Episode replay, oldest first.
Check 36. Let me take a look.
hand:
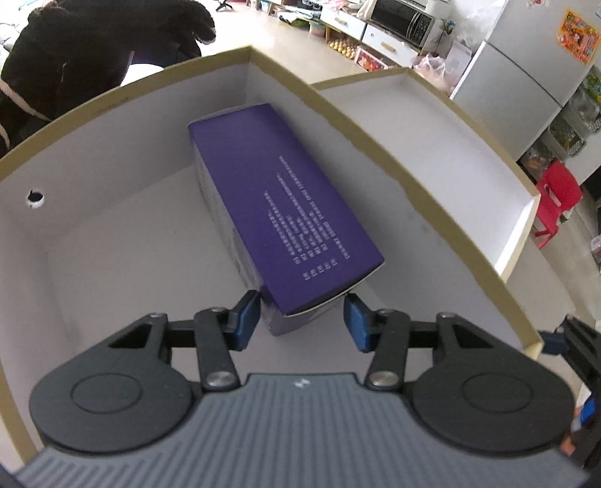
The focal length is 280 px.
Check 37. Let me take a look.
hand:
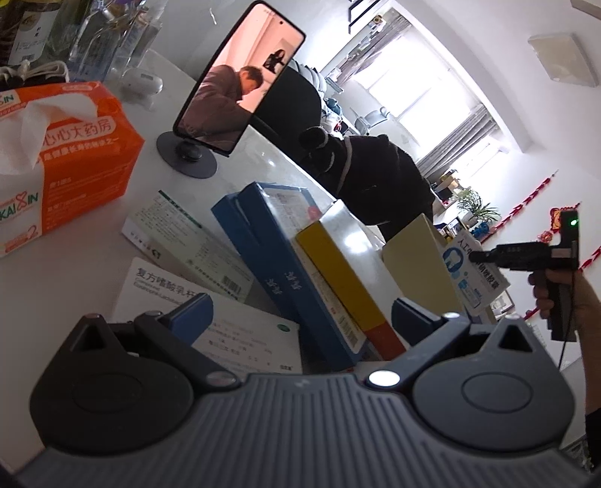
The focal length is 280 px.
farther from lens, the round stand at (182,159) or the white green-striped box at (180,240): the round stand
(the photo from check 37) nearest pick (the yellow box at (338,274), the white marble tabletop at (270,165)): the yellow box
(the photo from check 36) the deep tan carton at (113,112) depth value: 17 cm
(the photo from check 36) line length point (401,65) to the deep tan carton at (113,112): 197 cm
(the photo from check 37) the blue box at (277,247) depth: 22 cm
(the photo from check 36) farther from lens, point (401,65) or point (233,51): point (401,65)
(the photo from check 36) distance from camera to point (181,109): 21 cm
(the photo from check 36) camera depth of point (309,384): 6 cm
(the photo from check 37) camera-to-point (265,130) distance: 114 cm
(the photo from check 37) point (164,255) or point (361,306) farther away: point (361,306)
